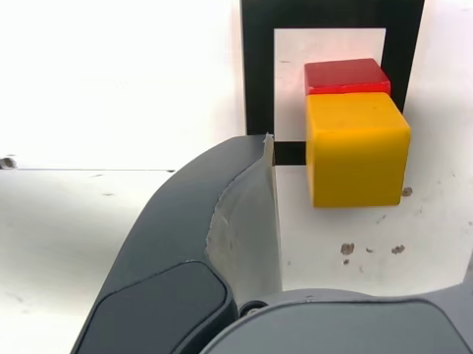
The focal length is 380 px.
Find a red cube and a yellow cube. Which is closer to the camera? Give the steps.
Red cube: pixel (346, 75), depth ~ 19.7 cm
Yellow cube: pixel (356, 150), depth ~ 16.0 cm
Comparison: 16.0 < 19.7
Closer: yellow cube
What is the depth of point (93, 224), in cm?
28.9
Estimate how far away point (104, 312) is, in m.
0.068
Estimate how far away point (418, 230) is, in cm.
28.8
